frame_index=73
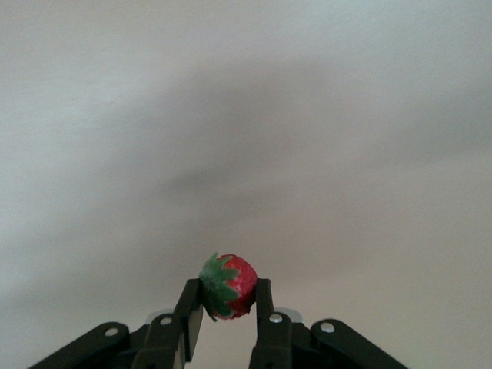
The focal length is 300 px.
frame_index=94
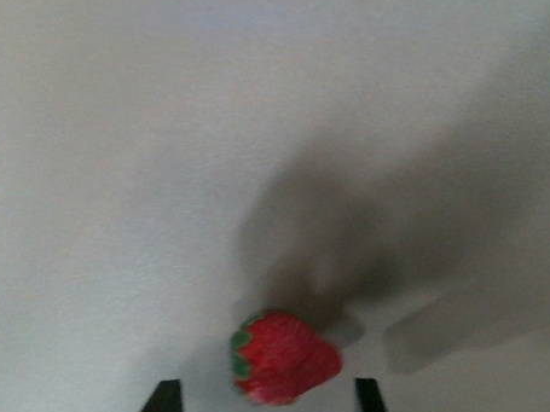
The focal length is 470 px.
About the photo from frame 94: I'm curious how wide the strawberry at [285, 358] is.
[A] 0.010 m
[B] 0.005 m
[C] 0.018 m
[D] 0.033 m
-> D
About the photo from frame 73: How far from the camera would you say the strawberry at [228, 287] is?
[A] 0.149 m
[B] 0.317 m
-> A
